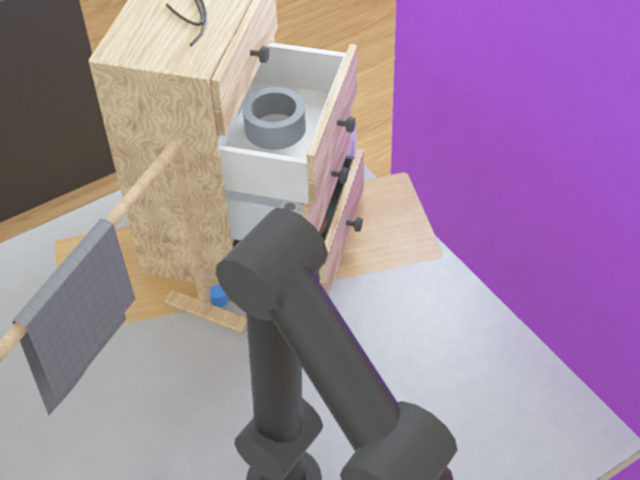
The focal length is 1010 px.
The cylinder at pixel (218, 296) lies at roughly 1.75 metres from the camera.
The z-distance from the camera to the spot at pixel (215, 196) is 1.61 metres.
The z-distance from the camera to the spot at pixel (170, 366) is 1.68 metres.
Of the spot at pixel (286, 171) and the spot at pixel (134, 273), the camera is closer to the spot at pixel (286, 171).
From the viewpoint of this photo, the spot at pixel (73, 150) is 2.99 metres away.
The estimated depth of the spot at pixel (525, 60) from the camera is 1.80 metres.
The distance from the camera to the spot at pixel (136, 289) is 1.80 metres.
From the cylinder at pixel (218, 296) to the spot at pixel (170, 366) it is 0.15 metres.
